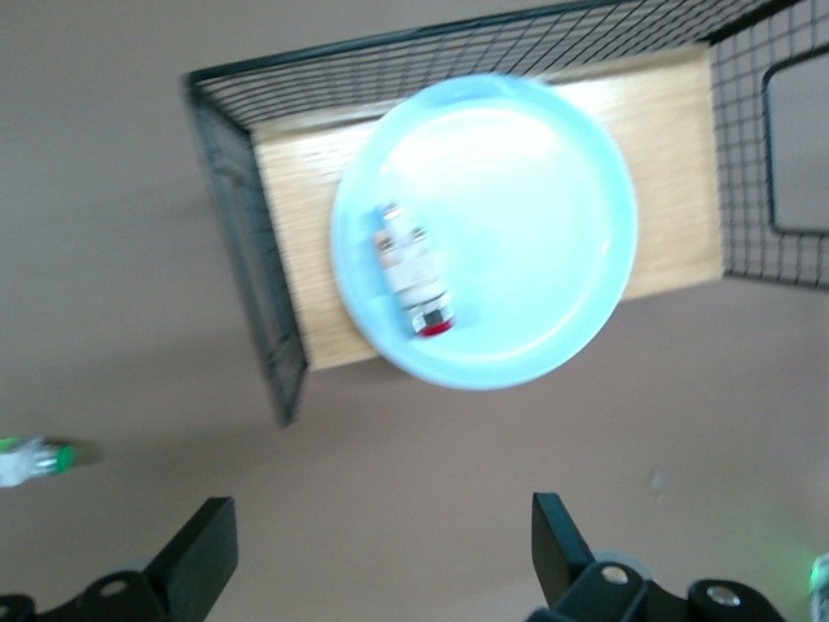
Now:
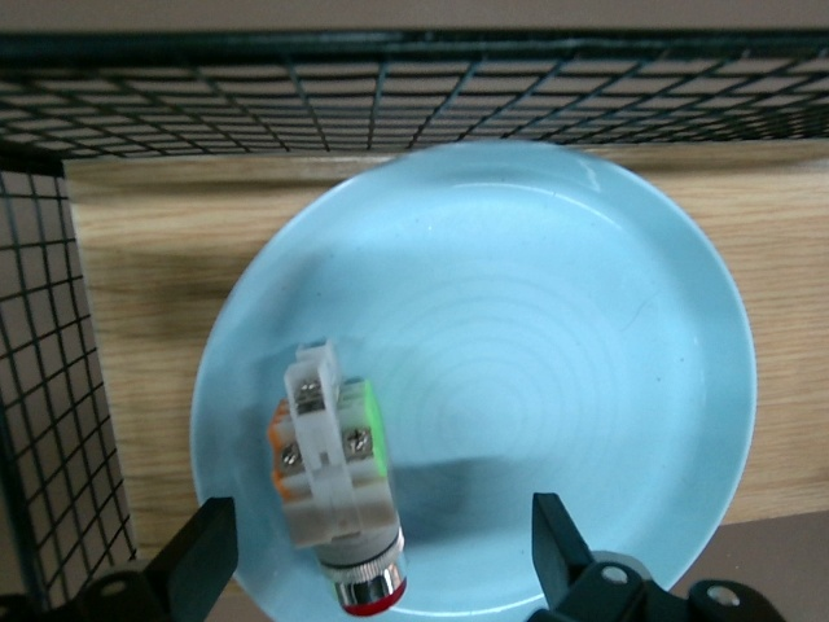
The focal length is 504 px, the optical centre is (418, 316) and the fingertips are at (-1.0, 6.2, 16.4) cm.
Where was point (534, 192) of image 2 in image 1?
[494, 102]
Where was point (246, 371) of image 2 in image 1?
[355, 221]
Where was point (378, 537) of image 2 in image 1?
[435, 286]
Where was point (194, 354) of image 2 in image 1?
[324, 218]
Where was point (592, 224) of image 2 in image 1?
[530, 116]
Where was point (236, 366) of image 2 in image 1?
[349, 219]
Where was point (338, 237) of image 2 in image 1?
[392, 141]
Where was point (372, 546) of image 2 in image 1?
[432, 291]
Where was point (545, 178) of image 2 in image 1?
[499, 92]
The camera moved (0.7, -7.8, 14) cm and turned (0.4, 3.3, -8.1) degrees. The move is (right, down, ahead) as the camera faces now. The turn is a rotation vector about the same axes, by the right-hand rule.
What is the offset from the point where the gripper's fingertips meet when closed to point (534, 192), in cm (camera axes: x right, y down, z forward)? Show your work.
Same point in image 1: (494, 102)
Lens distortion: small
Without the rotation = (494, 102) rotated by (-0.4, -3.3, 8.1) degrees = (493, 119)
Disparity in y = 119 - 192 = -73 px
Pixels from centre = 119 - 316 = -197 px
Depth = (focal length * move down - pixels from centre * move ahead) / disparity = (504 * (-7.8) - (-197) * 14) / (-73) = (-3931.2 - (-2758)) / (-73) = -1173.2 / (-73) = 16.1 cm
Right of the camera = (x - centre x) * depth / focal length = (534 - 418) * 16.1 / 504 = 3.7 cm
Down from the camera = (y - centre y) * depth / focal length = (192 - 316) * 16.1 / 504 = -4.0 cm
Offset = (right, down, depth) - fingertips = (3.7, -4.0, 16.1) - (-1.0, 6.2, 16.4) = (4.7, -10.2, -0.3) cm
Is that point where the fingertips would close? no
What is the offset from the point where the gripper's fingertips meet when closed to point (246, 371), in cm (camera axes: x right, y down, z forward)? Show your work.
Same point in image 1: (355, 221)
Lens distortion: small
Without the rotation = (355, 221) rotated by (-0.4, -3.3, 8.1) degrees = (339, 214)
Disparity in y = 214 - 371 = -157 px
Pixels from centre = 214 - 316 = -102 px
Depth = (focal length * move down - pixels from centre * move ahead) / disparity = (504 * (-7.8) - (-102) * 14) / (-157) = (-3931.2 - (-1428)) / (-157) = -2503.2 / (-157) = 15.9 cm
Right of the camera = (x - centre x) * depth / focal length = (246 - 418) * 15.9 / 504 = -5.4 cm
Down from the camera = (y - centre y) * depth / focal length = (371 - 316) * 15.9 / 504 = 1.7 cm
Offset = (right, down, depth) - fingertips = (-5.4, 1.7, 15.9) - (-1.0, 6.2, 16.4) = (-4.4, -4.5, -0.5) cm
Is that point where the fingertips would close? no
